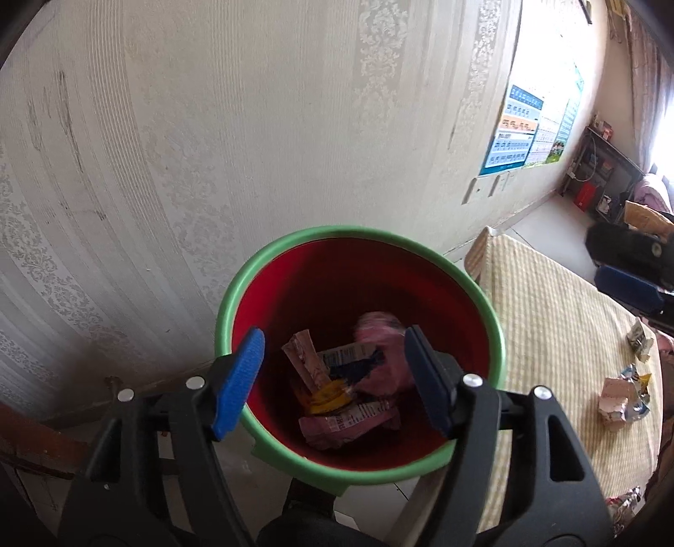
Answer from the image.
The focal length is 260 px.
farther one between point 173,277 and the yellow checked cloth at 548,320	Point 173,277.
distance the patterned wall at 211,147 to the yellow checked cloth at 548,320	453 mm.
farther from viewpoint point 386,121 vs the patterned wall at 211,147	Point 386,121.
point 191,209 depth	284 mm.
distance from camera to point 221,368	83 mm.
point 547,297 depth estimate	264 mm.
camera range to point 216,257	357 mm.
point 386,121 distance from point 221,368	384 mm.
